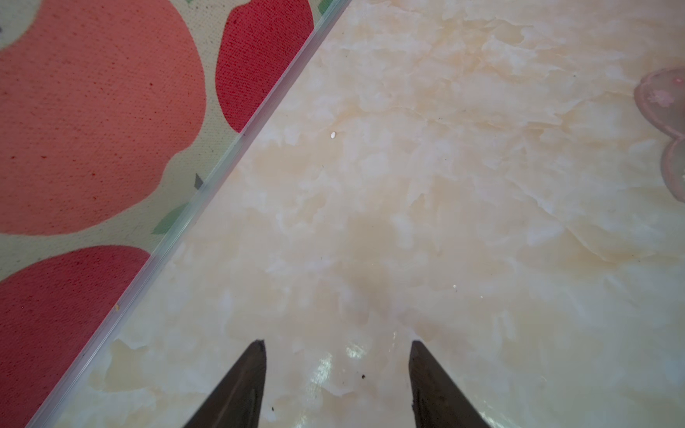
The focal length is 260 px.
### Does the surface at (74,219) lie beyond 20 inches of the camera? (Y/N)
N

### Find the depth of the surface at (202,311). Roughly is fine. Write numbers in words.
Seven inches

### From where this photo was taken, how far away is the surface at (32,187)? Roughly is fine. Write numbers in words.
Seven inches

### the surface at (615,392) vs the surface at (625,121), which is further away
The surface at (625,121)

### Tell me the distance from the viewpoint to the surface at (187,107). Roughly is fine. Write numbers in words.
Nine inches

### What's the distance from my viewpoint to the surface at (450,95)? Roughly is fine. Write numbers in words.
Nine inches

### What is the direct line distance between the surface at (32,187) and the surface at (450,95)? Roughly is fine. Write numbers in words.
Twelve inches

